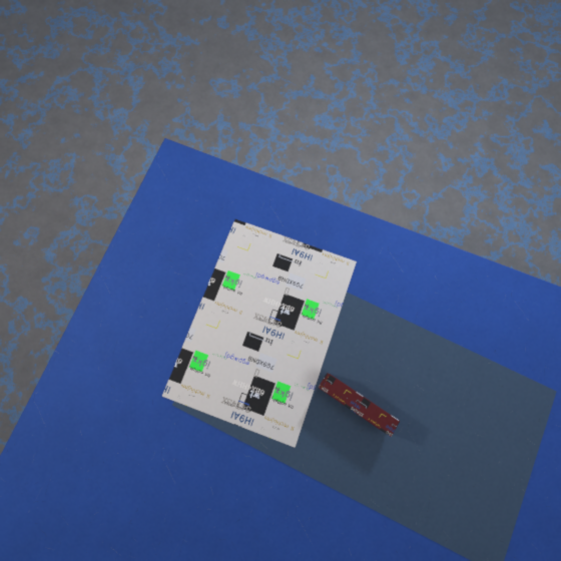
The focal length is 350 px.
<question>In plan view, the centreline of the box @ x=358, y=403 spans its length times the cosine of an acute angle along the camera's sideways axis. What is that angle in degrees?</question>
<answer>34</answer>
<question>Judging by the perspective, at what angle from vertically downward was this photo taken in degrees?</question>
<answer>11</answer>
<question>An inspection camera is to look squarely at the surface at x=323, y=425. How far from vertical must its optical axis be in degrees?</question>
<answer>0</answer>
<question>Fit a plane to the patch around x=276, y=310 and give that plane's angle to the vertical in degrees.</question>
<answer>90</answer>
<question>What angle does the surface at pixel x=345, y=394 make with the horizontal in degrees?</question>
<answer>0</answer>
